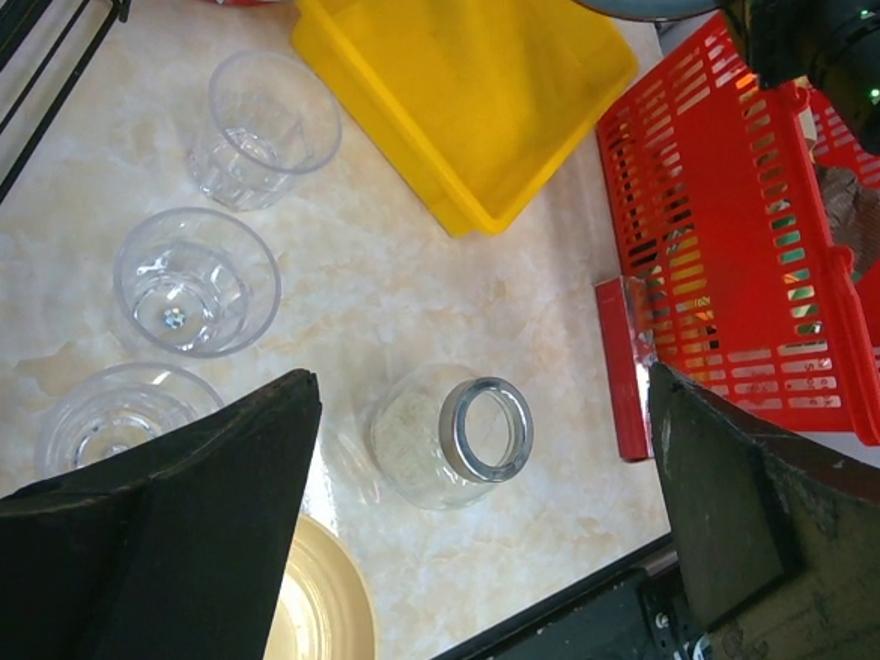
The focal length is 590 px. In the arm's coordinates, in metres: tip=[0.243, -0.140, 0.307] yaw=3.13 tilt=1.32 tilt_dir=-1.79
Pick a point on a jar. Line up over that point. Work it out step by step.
Jar: pixel (450, 432)
Going straight down, the gripper lands at: (203, 473)
Error right in the picture ≈ 0.119 m
Error up in the picture ≈ 0.025 m
Picture right, in the arm's axes = (cos(yaw), sin(yaw)) = (cos(3.13), sin(3.13)) = (-1.000, 0.012)
Picture up, in the arm's axes = (-sin(yaw), cos(yaw)) = (-0.012, -1.000)
Move = error right × picture right + error up × picture up = 0.119 × (-1.000, 0.012) + 0.025 × (-0.012, -1.000) = (-0.119, -0.024) m
New position = tip + move = (0.243, -0.140) + (-0.119, -0.024) = (0.124, -0.164) m
Distance to move = √((-0.119)² + (-0.024)²) = 0.121 m
Already lined up (within 0.02 m)? 0.121 ≥ 0.02, so no
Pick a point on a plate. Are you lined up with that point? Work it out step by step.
Plate: pixel (324, 624)
Going straight down, the gripper lands at: (203, 473)
Error right in the picture ≈ 0.089 m
Error up in the picture ≈ -0.091 m
Picture right, in the arm's axes = (cos(yaw), sin(yaw)) = (cos(3.13), sin(3.13)) = (-1.000, 0.012)
Picture up, in the arm's axes = (-sin(yaw), cos(yaw)) = (-0.012, -1.000)
Move = error right × picture right + error up × picture up = 0.089 × (-1.000, 0.012) + (-0.091) × (-0.012, -1.000) = (-0.088, 0.092) m
New position = tip + move = (0.243, -0.140) + (-0.088, 0.092) = (0.155, -0.048) m
Distance to move = √((-0.088)² + 0.092²) = 0.127 m
Lined up (within 0.02 m)? 0.127 ≥ 0.02, so no
